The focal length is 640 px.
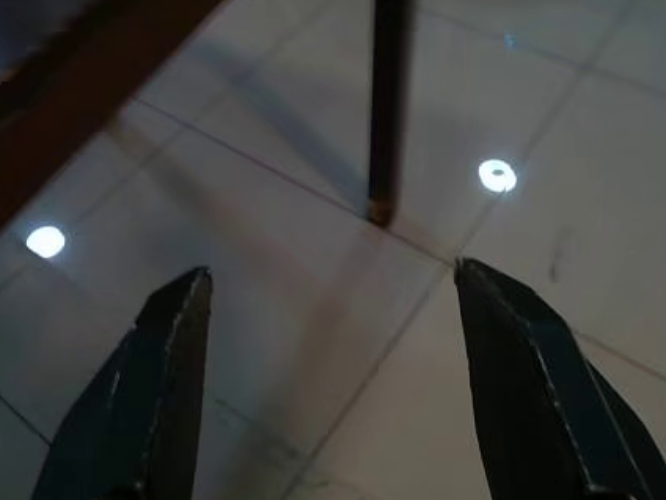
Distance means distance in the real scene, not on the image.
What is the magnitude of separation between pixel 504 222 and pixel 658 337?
10.15 inches

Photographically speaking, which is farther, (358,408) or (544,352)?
(358,408)

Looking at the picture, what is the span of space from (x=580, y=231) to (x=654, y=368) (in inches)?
8.76

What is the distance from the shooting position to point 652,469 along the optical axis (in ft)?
0.24

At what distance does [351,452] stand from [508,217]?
0.44 metres

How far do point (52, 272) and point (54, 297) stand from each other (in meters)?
0.05

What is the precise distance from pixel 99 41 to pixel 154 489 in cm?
22.3

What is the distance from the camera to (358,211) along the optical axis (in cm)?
102.7

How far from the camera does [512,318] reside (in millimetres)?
91

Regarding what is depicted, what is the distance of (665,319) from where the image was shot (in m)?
0.92

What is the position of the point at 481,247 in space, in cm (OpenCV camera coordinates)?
(22.1, -0.5, 98.8)

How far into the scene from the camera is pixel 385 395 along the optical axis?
2.826ft

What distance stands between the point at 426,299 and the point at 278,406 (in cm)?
25.8

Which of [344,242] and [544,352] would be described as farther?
[344,242]

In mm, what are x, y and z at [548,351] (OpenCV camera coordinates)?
(27, 13, 84)

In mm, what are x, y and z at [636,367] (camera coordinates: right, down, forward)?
(396, 152, 886)

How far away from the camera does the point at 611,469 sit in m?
0.07

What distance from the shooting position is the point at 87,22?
24.1 centimetres

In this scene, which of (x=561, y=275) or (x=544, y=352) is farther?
(x=561, y=275)

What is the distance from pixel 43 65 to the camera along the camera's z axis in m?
0.23

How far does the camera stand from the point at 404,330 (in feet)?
2.99
